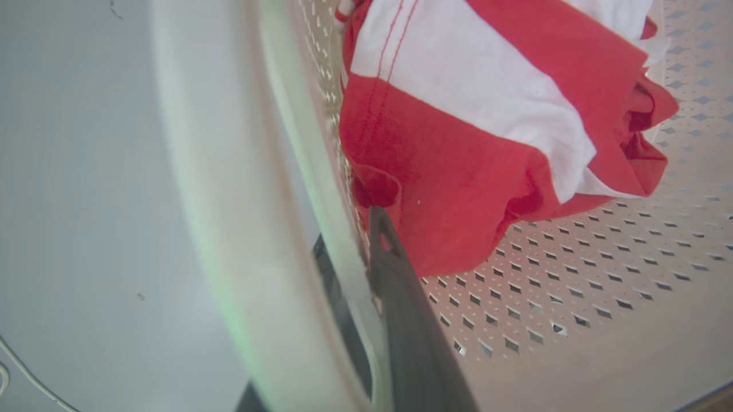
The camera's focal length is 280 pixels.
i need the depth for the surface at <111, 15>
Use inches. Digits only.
13.0

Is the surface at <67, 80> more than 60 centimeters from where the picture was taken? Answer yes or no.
No

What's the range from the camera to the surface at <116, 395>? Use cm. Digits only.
47.1

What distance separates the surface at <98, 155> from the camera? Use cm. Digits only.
38.0

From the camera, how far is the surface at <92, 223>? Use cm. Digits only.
40.8

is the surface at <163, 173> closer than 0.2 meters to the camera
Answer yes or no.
No

